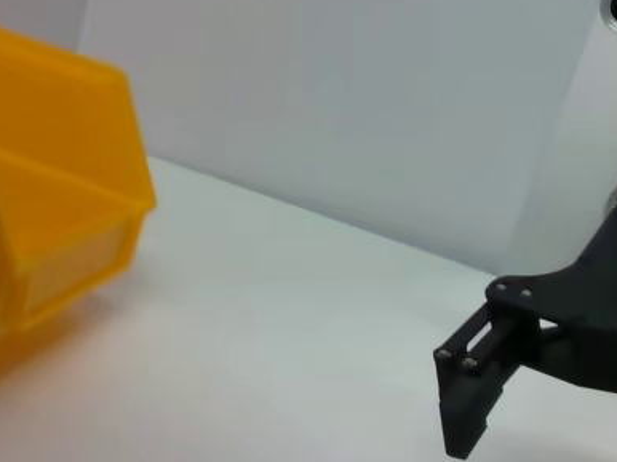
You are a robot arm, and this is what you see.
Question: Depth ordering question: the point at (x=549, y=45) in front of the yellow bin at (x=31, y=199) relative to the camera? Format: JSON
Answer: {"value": false}

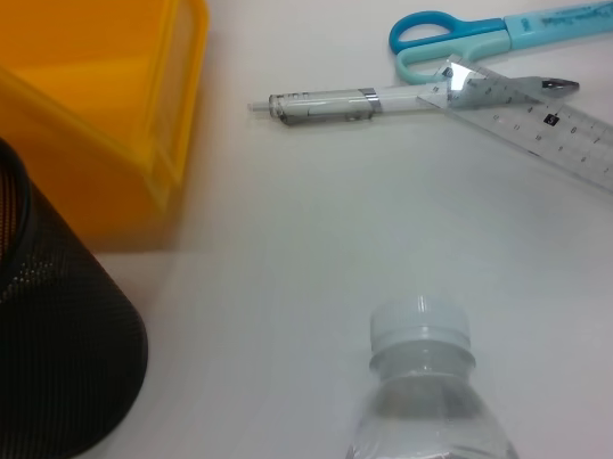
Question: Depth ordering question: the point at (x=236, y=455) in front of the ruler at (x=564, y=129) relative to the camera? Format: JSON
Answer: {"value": true}

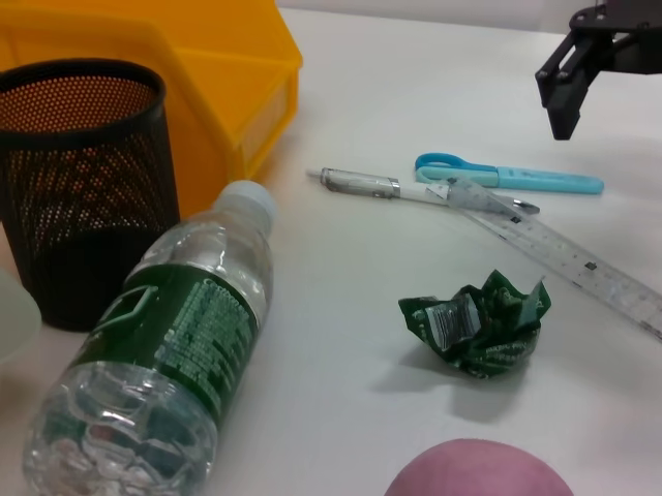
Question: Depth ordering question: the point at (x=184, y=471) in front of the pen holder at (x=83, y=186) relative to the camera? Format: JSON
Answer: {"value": true}

